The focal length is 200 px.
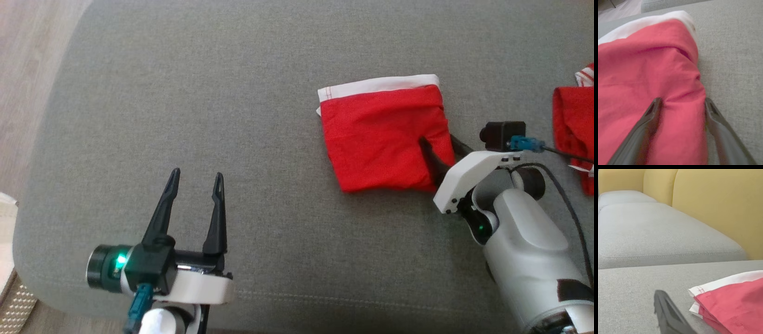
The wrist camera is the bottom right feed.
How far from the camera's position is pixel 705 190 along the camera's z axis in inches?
47.51

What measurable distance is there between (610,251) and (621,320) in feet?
1.371

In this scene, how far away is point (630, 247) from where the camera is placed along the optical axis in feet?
2.237

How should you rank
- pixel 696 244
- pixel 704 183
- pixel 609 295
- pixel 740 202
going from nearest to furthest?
1. pixel 609 295
2. pixel 696 244
3. pixel 740 202
4. pixel 704 183

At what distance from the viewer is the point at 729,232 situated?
0.975m

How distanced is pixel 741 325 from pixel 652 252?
1.518 ft

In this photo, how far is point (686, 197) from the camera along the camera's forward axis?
143.5 cm

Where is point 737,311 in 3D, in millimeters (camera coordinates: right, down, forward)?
(70, 77, 274)

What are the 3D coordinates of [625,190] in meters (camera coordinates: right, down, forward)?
(-0.695, -0.799, 2.578)

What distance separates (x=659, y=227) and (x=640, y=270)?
0.417 m

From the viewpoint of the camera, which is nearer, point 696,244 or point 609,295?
point 609,295

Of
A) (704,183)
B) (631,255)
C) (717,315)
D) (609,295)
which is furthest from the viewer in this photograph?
(704,183)

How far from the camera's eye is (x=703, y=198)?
3.992ft

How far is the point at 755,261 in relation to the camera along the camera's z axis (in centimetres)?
58.5

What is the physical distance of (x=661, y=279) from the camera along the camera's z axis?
0.421 m

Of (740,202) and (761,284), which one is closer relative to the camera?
(761,284)

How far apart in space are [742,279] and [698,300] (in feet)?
0.268

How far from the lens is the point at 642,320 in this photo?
0.941 feet

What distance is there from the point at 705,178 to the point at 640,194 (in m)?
1.160

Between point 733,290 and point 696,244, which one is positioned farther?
point 696,244

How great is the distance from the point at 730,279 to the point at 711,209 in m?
0.835

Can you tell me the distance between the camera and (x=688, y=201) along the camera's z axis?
4.614 feet

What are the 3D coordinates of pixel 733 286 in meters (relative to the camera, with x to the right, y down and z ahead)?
(0.075, 0.053, 0.321)
